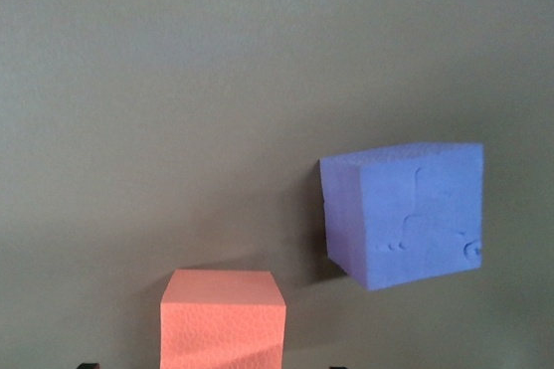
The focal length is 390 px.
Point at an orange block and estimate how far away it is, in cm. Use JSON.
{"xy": [223, 317], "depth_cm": 17.4}
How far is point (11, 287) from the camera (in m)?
0.23
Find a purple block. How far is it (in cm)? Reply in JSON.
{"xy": [402, 205], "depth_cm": 17.5}
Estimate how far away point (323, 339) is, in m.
0.26
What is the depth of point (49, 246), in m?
0.22
